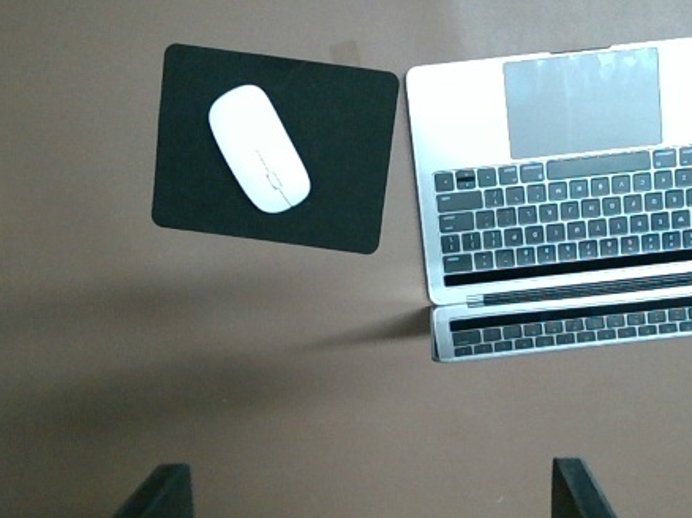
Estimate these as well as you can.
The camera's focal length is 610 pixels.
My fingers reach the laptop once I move 16.5 cm right, 8.0 cm up and 38.7 cm forward.
